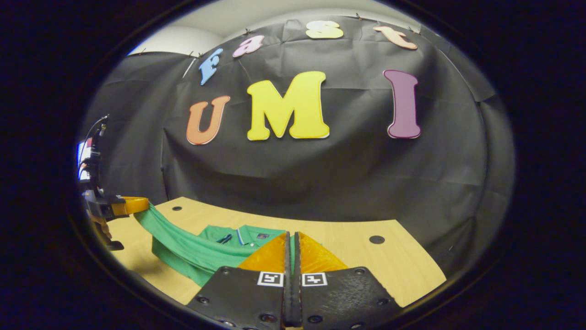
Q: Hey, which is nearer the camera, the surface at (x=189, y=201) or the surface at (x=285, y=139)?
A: When the surface at (x=189, y=201) and the surface at (x=285, y=139) are compared by distance to the camera, the closer is the surface at (x=285, y=139).
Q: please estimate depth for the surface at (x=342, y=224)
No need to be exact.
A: From the viewpoint of this photo, the surface at (x=342, y=224) is 512 mm away.
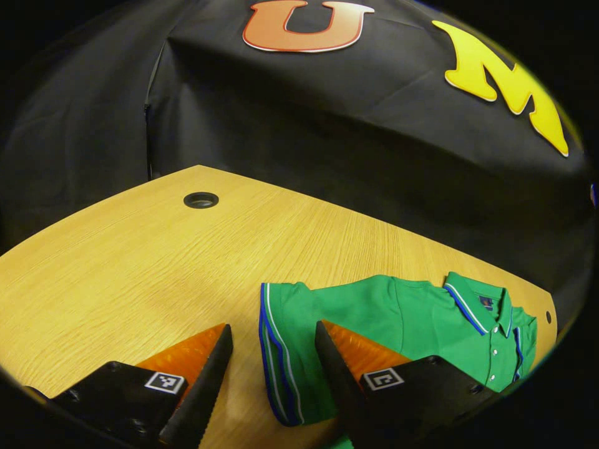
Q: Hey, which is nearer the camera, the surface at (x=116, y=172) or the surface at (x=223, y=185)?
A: When the surface at (x=116, y=172) and the surface at (x=223, y=185) are compared by distance to the camera, the closer is the surface at (x=223, y=185).
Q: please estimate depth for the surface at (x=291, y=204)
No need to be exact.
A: From the viewpoint of this photo, the surface at (x=291, y=204) is 315 mm away.
